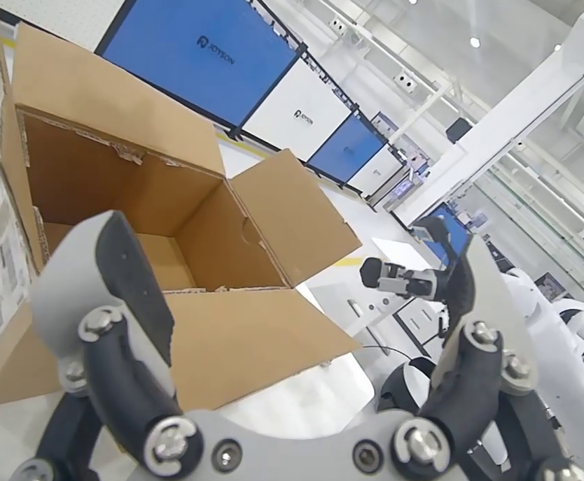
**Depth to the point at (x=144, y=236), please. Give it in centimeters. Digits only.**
57

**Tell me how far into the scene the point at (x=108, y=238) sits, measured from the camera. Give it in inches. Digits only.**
4

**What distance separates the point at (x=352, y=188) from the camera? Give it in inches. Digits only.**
232

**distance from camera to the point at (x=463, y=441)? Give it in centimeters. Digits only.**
6

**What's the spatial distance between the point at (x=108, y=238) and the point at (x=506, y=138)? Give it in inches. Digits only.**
232

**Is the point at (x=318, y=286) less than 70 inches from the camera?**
Nope.

